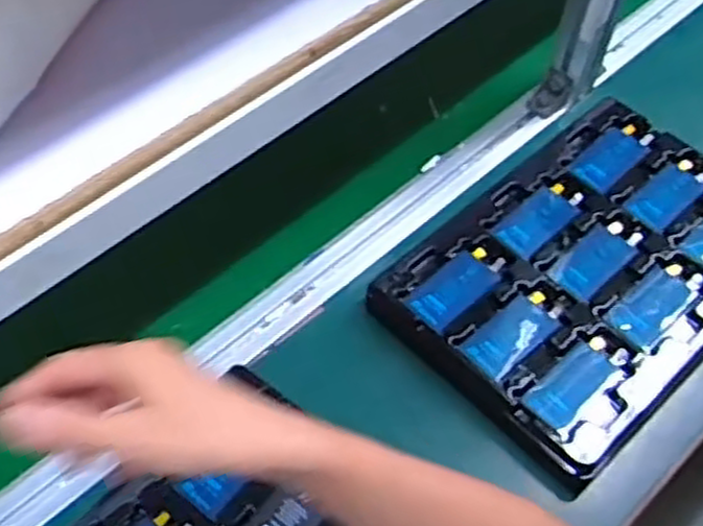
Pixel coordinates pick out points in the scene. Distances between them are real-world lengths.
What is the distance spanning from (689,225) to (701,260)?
35 mm

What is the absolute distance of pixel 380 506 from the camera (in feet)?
1.377

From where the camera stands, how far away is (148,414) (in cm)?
38.5

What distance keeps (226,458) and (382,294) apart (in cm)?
29.6

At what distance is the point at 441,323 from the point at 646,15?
508mm

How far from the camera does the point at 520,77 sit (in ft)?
2.728

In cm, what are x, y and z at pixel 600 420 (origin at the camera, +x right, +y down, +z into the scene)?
(19.3, 12.2, 62.0)

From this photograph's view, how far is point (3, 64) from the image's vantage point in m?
0.475

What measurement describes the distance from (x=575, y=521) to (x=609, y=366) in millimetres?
220

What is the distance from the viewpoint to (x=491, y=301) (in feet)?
2.188

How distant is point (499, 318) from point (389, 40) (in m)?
0.239

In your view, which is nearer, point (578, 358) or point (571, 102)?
point (578, 358)

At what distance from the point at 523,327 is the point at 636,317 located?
0.317ft

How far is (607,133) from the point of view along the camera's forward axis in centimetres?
78.8

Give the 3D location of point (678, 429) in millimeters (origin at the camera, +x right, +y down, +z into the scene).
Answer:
(294, 150, 719)

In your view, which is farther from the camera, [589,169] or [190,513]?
[589,169]

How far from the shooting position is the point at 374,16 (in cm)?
55.1

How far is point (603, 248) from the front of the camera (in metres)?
0.703

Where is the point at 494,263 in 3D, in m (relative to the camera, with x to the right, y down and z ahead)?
(0.123, 0.001, 0.694)

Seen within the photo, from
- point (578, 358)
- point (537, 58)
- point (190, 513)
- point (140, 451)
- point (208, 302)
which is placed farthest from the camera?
point (537, 58)

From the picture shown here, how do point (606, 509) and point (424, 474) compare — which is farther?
point (606, 509)

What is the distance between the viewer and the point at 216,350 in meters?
0.681

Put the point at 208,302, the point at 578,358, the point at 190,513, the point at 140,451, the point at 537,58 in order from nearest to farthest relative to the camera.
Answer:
the point at 140,451, the point at 190,513, the point at 578,358, the point at 208,302, the point at 537,58
